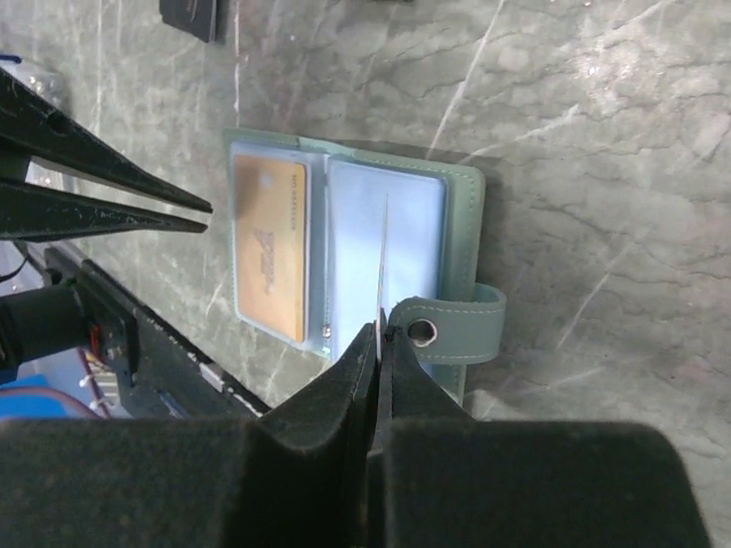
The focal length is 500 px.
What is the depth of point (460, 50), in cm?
16.5
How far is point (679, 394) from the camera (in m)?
0.143
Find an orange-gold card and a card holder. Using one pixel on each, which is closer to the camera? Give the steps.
Orange-gold card: pixel (271, 179), depth ≈ 23.1 cm
Card holder: pixel (449, 311), depth ≈ 16.1 cm
Depths: 16.1 < 23.1
Closer to the camera: card holder
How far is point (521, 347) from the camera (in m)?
0.175
